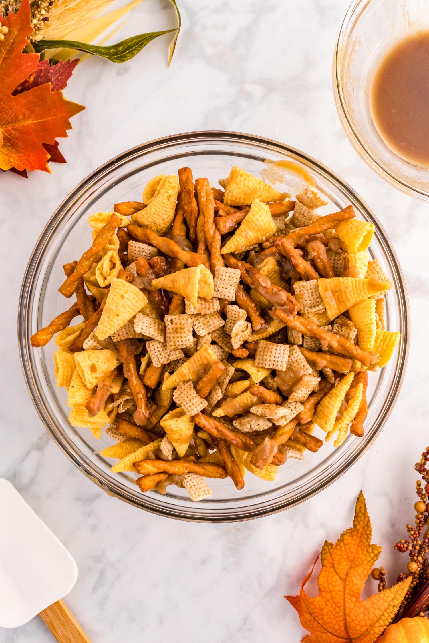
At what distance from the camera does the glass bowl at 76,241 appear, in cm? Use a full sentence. Relative to the camera, the glass bowl at 76,241 sits at a depth of 49.4 centimetres.
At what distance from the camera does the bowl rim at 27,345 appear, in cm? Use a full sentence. Relative to the camera, the bowl rim at 27,345 sits at a depth of 47.6 centimetres.
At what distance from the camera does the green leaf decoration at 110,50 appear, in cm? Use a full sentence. Relative to the camera, the green leaf decoration at 110,50 sits at a depth of 48.5 centimetres.
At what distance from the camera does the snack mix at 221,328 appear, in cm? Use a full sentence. Relative to the camera, the snack mix at 221,328 sits at a depth of 42.1 centimetres.
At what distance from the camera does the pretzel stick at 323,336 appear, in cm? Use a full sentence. Relative to the camera, the pretzel stick at 323,336 sits at a depth of 40.2 centimetres.
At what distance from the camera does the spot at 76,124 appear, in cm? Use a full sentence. Relative to the camera, the spot at 76,124 sits at a depth of 49.8 centimetres.
